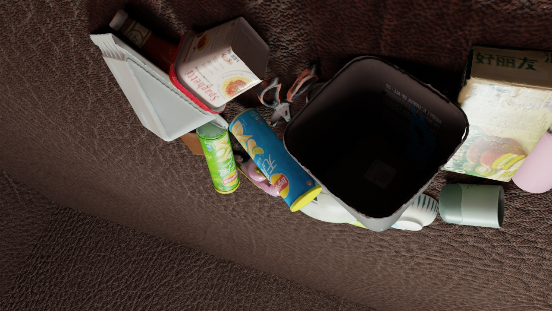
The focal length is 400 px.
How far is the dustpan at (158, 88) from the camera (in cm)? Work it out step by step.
Opposite edges: (102, 34), (225, 129)
Actual size across the view: about 29.8 cm
Size in the image = sqrt((225 - 102)^2 + (129 - 34)^2) = 155 px
Distance = focal length * actual size / size in the image = 400 * 29.8 / 155 = 76.9 cm
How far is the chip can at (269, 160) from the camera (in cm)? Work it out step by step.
Opposite edges: (239, 113), (309, 203)
Actual size across the view: about 21.8 cm
Size in the image = sqrt((309 - 239)^2 + (203 - 113)^2) = 114 px
Distance = focal length * actual size / size in the image = 400 * 21.8 / 114 = 76.5 cm
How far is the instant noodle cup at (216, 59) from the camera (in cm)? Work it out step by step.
Opposite edges: (184, 88), (257, 32)
Actual size across the view: about 14.4 cm
Size in the image = sqrt((257 - 184)^2 + (88 - 32)^2) = 92 px
Distance = focal length * actual size / size in the image = 400 * 14.4 / 92 = 62.6 cm
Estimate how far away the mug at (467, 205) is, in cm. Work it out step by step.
Opposite edges: (438, 203), (504, 207)
Actual size across the view: about 13.3 cm
Size in the image = sqrt((504 - 438)^2 + (207 - 203)^2) = 66 px
Distance = focal length * actual size / size in the image = 400 * 13.3 / 66 = 80.6 cm
